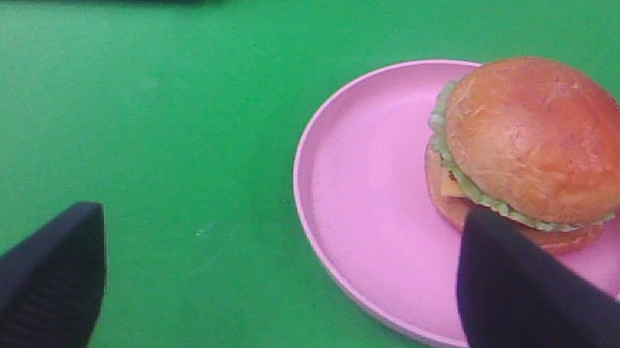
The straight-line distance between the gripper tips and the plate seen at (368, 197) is 284 mm.
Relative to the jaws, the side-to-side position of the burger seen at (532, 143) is 128 mm right.
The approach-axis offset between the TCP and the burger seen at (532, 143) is 176 mm.
